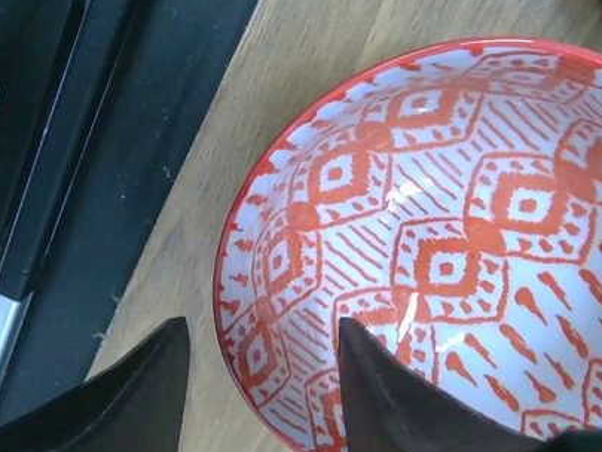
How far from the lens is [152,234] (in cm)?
18.8

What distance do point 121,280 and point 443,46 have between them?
13.6cm

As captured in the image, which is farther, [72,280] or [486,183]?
[72,280]

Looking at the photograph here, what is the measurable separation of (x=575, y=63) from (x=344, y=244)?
8.2 centimetres

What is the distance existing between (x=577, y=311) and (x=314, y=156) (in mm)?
86

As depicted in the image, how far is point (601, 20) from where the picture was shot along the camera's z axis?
16.2 cm

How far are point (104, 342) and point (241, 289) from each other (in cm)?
9.0

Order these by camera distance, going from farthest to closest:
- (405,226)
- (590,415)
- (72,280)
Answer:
(72,280) → (405,226) → (590,415)

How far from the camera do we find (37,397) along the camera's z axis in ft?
0.73

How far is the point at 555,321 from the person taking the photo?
16.8 centimetres

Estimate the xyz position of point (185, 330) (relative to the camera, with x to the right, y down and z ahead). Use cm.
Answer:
(-2.7, 2.4, 13.5)

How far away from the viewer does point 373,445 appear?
6.9 centimetres

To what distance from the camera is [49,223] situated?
190 mm

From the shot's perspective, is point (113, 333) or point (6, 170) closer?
point (6, 170)

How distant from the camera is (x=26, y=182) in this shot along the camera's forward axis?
0.18 m

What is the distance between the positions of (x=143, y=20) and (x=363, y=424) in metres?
0.14

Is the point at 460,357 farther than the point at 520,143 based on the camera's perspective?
Yes

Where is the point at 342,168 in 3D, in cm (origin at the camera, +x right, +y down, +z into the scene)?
(1.1, -1.6, 16.2)

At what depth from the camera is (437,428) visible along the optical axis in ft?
0.25

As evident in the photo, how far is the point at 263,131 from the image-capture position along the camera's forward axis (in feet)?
0.57

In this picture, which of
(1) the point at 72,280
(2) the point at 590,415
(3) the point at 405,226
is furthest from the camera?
(1) the point at 72,280

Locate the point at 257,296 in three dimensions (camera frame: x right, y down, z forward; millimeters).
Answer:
(-11, 18, 151)

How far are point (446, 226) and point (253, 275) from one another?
64 millimetres
